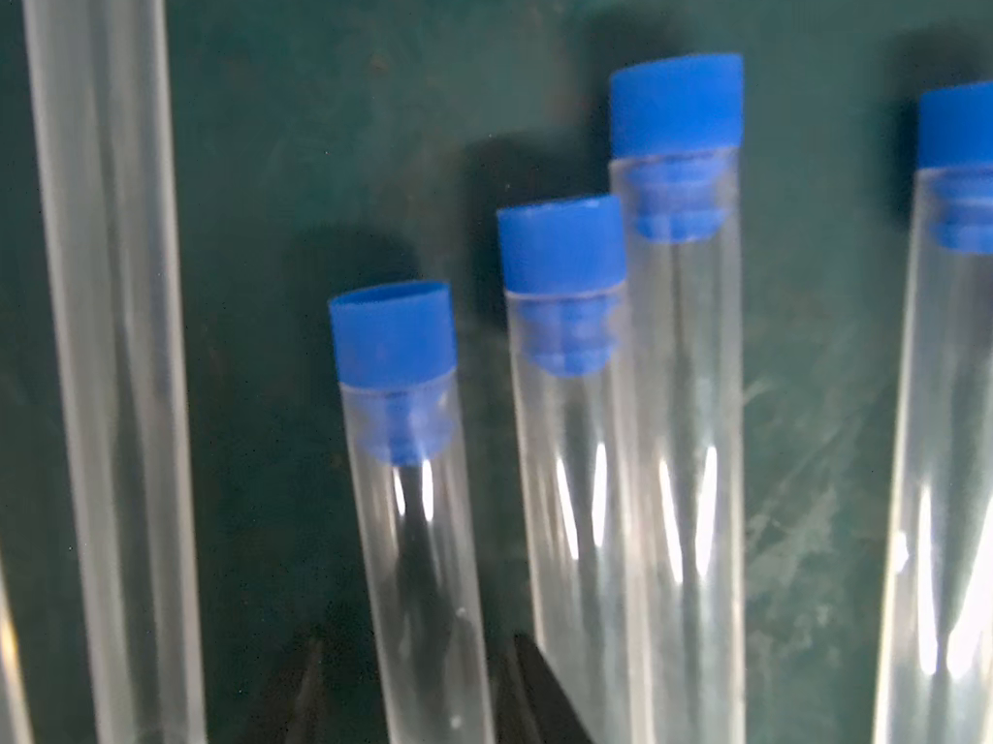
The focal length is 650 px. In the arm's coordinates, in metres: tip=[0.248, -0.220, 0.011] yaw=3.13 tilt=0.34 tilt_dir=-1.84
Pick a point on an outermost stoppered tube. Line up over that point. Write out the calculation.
Outermost stoppered tube: pixel (410, 520)
Where the gripper would land: (411, 688)
Error right in the picture ≈ 0.000 m
Error up in the picture ≈ 0.027 m
Picture right, in the arm's axes = (cos(yaw), sin(yaw)) = (cos(3.13), sin(3.13)) = (-1.000, 0.012)
Picture up, in the arm's axes = (-sin(yaw), cos(yaw)) = (-0.012, -1.000)
Move = error right × picture right + error up × picture up = 0.000 × (-1.000, 0.012) + 0.027 × (-0.012, -1.000) = (0.000, -0.027) m
Target = tip + move = (0.248, -0.220) + (0.000, -0.027) = (0.248, -0.247) m
Distance to move = √(0.000² + (-0.027)²) = 0.027 m
Lined up already (within 0.02 m)? 0.027 ≥ 0.02, so no
